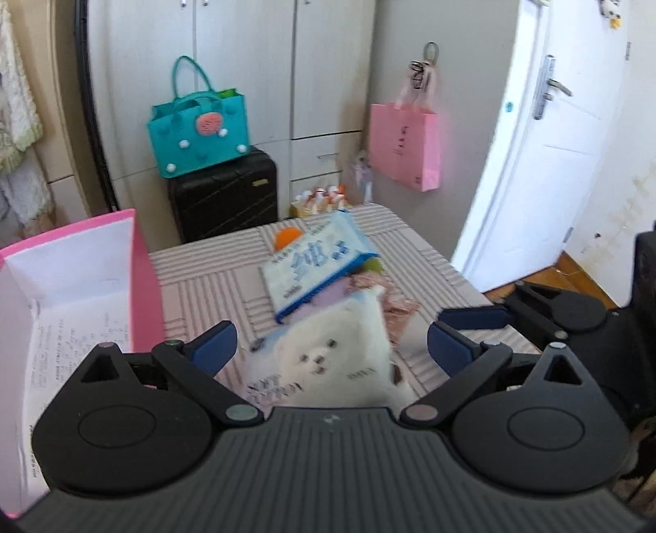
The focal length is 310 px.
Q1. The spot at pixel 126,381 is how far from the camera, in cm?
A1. about 6.2 centimeters

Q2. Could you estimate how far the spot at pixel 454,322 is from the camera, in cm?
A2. about 20.3 centimeters

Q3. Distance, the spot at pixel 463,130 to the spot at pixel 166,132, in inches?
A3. about 33.6 inches

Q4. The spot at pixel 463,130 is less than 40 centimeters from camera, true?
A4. no

